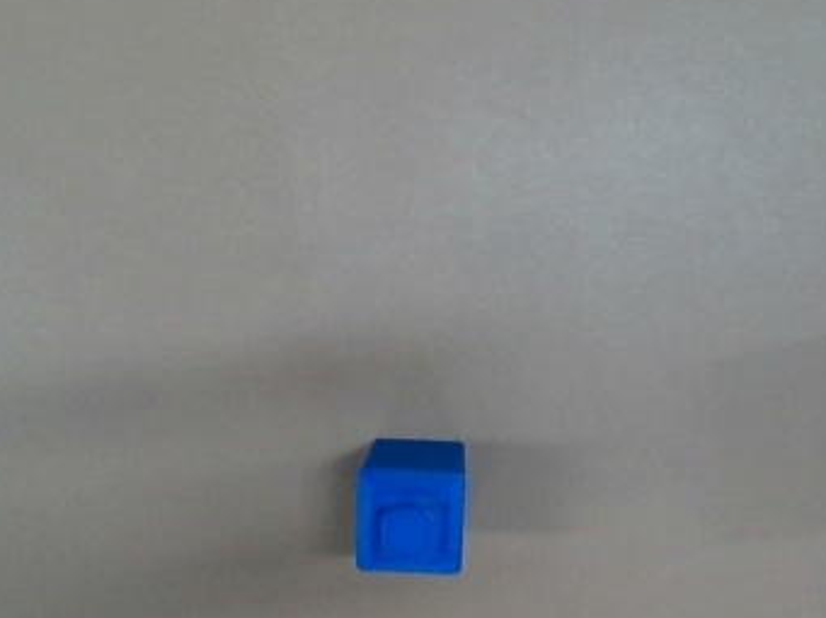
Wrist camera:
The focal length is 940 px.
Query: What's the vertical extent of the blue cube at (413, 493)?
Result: 7.7 centimeters
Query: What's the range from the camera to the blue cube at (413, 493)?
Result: 39.3 centimeters
